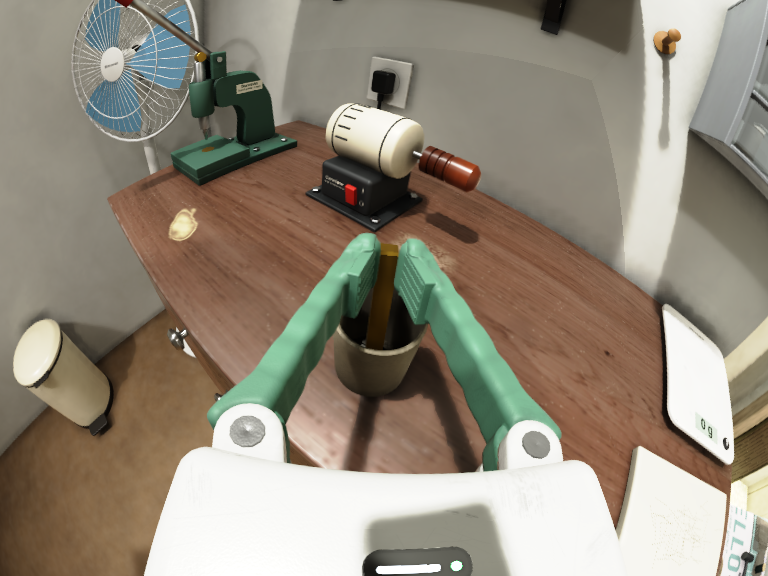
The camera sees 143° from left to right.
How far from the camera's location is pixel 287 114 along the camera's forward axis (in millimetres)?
635

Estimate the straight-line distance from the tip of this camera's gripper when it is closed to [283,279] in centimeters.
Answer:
14.7

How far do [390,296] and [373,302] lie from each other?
0.011 meters

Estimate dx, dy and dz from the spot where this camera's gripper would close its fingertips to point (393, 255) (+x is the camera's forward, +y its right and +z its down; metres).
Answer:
(-0.007, 0.003, -0.003)

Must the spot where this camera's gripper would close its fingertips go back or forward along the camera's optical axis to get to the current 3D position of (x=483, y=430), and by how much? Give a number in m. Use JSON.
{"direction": "back", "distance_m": 0.080}

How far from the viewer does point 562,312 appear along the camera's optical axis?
30.7 cm

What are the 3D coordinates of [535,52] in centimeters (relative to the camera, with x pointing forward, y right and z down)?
(29.5, 20.6, -31.9)

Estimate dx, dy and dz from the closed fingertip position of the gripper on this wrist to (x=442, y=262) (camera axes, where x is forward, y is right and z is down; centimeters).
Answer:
(15.7, 6.2, -1.3)

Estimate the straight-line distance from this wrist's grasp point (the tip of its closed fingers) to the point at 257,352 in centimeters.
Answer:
13.4

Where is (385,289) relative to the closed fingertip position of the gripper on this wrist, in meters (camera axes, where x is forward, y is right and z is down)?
(0.005, -0.001, 0.016)

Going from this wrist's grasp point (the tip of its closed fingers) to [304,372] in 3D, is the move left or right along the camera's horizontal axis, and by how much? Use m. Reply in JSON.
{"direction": "left", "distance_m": 0.029}

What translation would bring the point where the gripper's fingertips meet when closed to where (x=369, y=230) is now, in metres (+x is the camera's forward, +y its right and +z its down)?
(0.179, -0.019, -0.052)

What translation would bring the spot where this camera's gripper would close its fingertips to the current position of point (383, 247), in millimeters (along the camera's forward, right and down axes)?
(-4, -2, -7)

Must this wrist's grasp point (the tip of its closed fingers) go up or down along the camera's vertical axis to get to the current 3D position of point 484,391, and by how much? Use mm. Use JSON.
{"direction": "down", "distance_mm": 51}

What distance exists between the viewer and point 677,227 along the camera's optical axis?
11.45 inches

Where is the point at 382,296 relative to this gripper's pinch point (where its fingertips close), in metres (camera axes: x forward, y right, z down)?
(0.008, -0.003, 0.020)

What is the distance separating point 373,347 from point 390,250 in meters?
0.073

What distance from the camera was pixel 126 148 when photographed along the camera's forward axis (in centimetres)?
65.1

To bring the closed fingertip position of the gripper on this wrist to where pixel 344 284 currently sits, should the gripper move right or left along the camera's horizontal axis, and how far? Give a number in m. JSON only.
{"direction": "left", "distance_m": 0.019}
